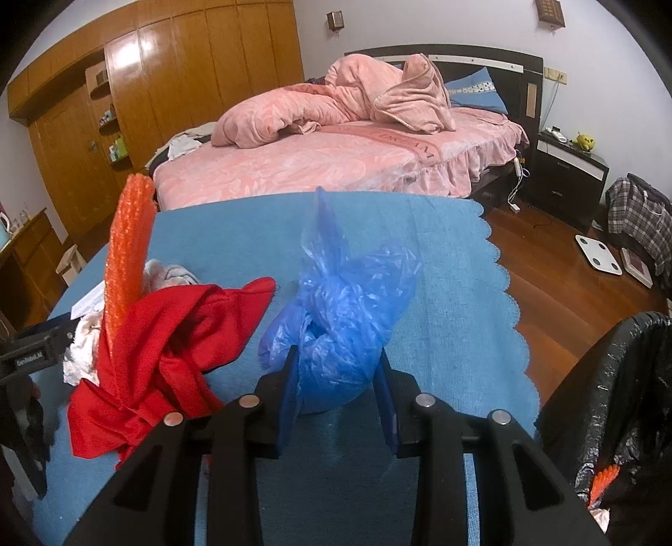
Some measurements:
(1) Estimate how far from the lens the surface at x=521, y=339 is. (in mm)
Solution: About 148 mm.
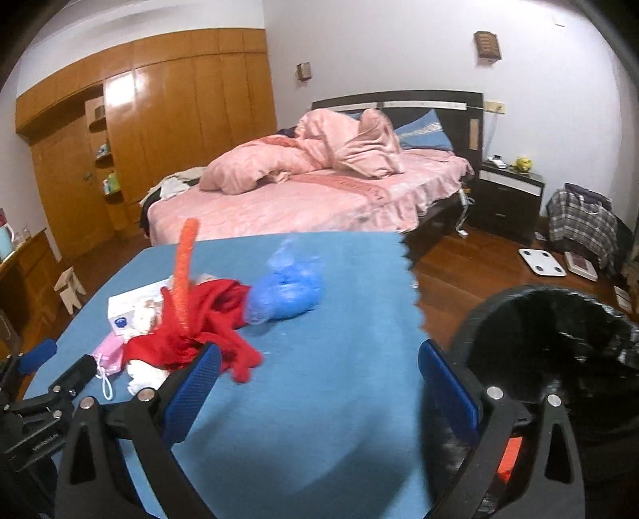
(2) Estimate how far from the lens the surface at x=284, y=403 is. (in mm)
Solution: About 181 mm.
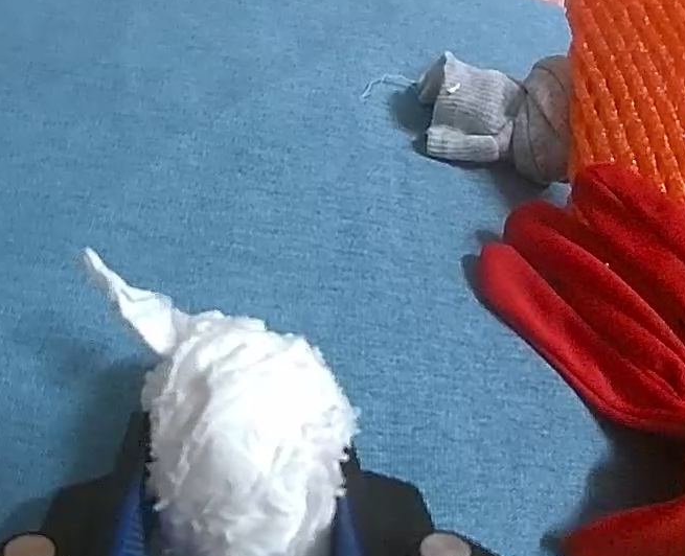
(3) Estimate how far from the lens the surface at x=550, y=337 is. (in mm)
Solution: About 171 mm.
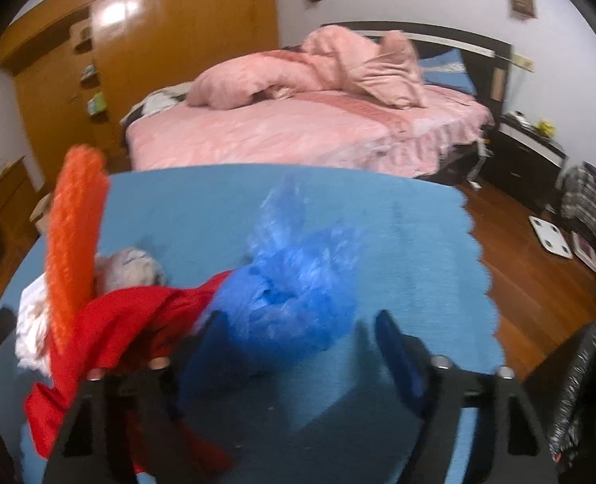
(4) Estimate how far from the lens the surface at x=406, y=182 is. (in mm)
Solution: About 243 mm.
